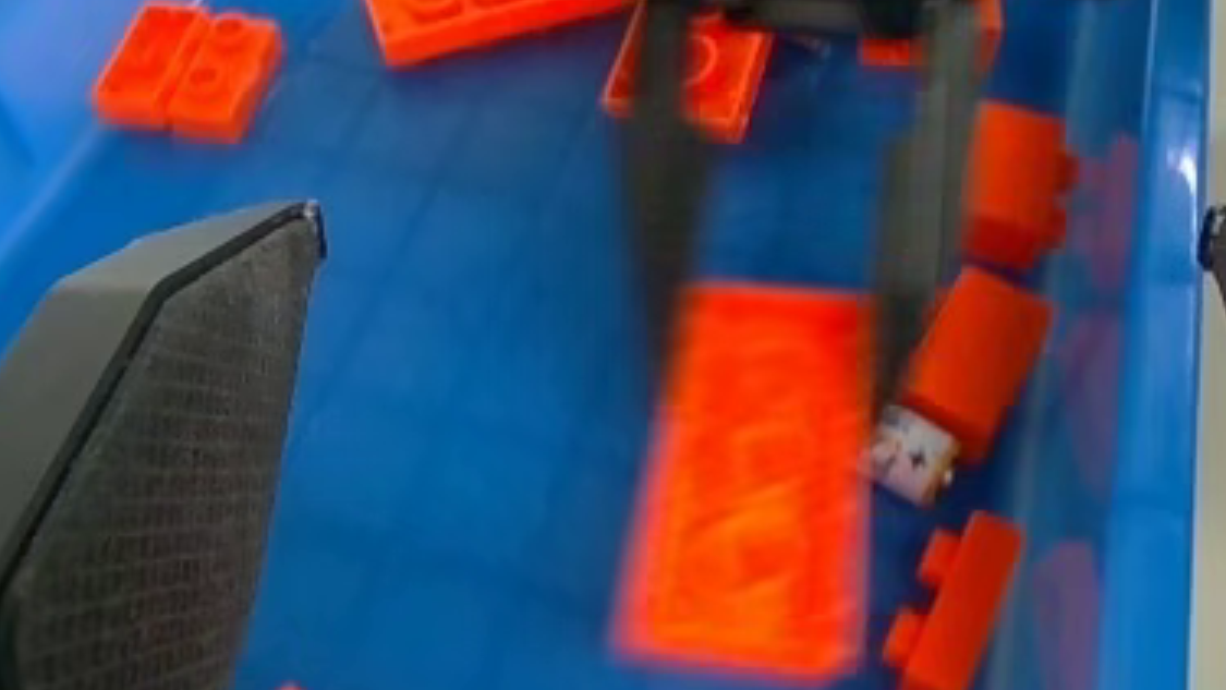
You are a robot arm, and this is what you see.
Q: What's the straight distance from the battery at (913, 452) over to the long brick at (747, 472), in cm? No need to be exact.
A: approximately 3 centimetres
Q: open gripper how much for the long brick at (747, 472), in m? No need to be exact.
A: approximately 0.04 metres
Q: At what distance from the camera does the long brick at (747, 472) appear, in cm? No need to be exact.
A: approximately 22 centimetres
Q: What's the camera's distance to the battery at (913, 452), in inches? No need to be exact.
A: approximately 9 inches
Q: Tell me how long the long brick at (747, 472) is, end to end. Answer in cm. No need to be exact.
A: approximately 7 centimetres
